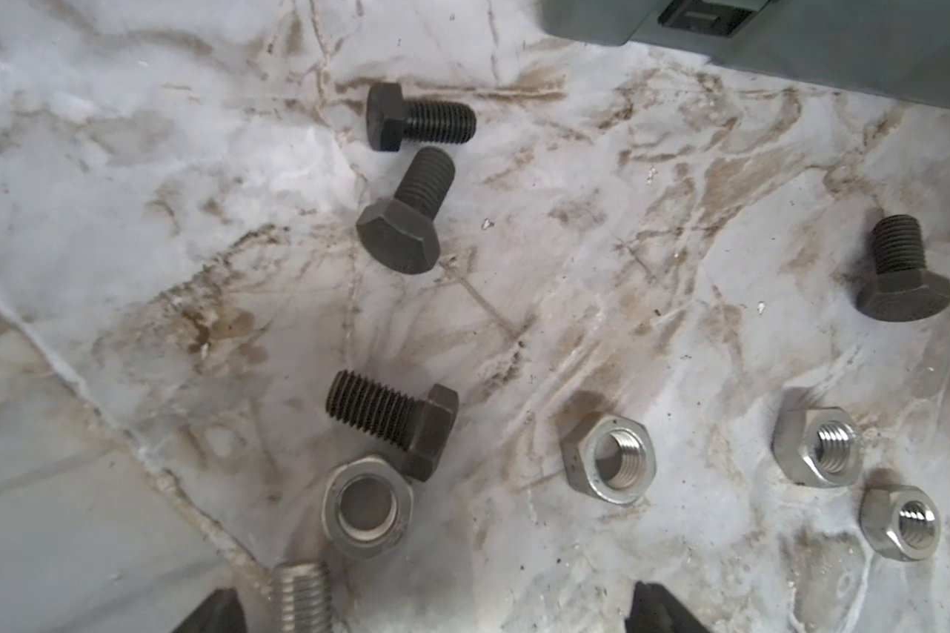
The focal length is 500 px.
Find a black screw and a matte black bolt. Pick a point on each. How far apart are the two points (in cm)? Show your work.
Black screw: pixel (416, 119), depth ≈ 14.7 cm
Matte black bolt: pixel (407, 422), depth ≈ 13.2 cm
Offset across the image ≈ 8.1 cm
Depth offset = 14.7 - 13.2 = 1.5 cm
Straight-line distance = sqrt(offset across the image^2 + depth offset^2) = sqrt(8.1^2 + 1.5^2) = 8.2 cm
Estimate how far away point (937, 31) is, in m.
0.163
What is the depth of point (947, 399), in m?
0.189
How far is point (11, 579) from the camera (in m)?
0.123
